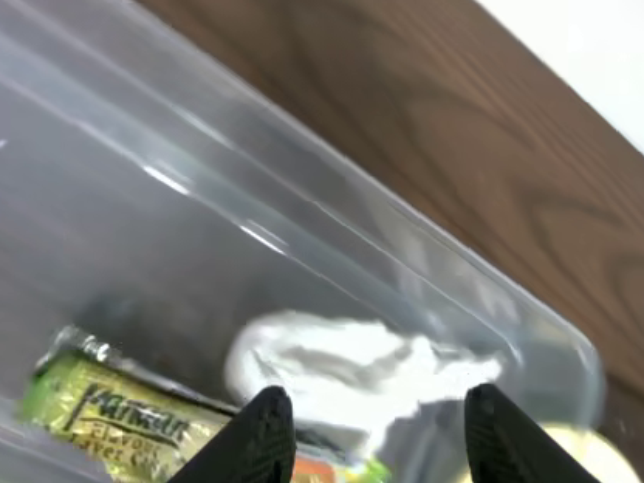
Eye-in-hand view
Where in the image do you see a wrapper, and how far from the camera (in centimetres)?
(140,415), 20.0 cm

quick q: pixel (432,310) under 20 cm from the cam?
no

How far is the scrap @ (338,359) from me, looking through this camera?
Depth: 22.0 cm.

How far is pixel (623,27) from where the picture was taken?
That's 28.0 cm.

